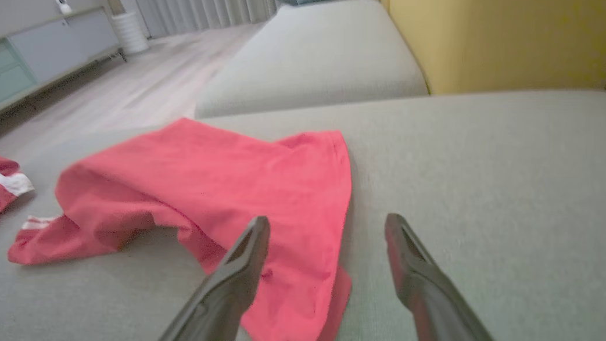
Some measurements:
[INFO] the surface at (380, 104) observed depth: 0.44 m
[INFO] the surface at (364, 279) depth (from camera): 0.21 m
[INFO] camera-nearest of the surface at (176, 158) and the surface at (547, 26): The surface at (176, 158)
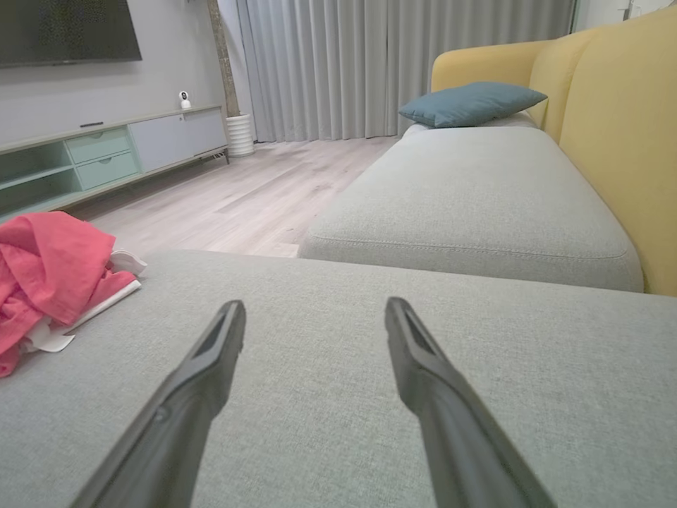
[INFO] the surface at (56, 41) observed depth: 1.95 m
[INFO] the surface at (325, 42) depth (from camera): 3.57 m
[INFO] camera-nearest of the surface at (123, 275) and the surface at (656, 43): The surface at (123, 275)
